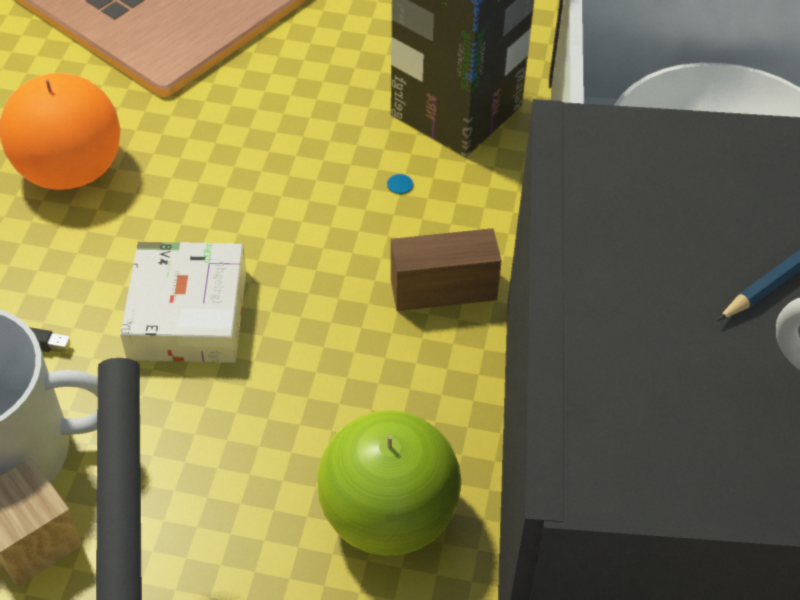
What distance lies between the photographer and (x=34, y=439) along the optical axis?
757mm

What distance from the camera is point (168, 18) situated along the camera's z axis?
104.7cm

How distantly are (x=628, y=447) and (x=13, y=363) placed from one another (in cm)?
40.5

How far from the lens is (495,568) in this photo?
764 mm

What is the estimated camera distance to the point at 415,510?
717 mm

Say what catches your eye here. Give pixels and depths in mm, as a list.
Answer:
- box [184,302]: 846 mm
- mug [39,405]: 749 mm

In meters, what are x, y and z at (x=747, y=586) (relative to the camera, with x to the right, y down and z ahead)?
(0.160, 0.132, 0.601)

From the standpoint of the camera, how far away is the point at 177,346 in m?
0.839

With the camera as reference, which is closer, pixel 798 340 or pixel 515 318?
pixel 798 340

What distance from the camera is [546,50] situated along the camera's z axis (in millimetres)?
1047

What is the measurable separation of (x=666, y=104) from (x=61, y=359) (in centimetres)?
45.9

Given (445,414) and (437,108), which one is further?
(437,108)

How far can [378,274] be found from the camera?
0.901m

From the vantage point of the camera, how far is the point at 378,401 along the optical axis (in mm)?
836

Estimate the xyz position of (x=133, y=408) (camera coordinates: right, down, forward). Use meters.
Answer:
(-0.136, 0.056, 0.668)

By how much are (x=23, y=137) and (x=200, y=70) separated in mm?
176

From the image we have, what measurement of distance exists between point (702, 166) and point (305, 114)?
37.9 cm

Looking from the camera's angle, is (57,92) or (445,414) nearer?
(445,414)
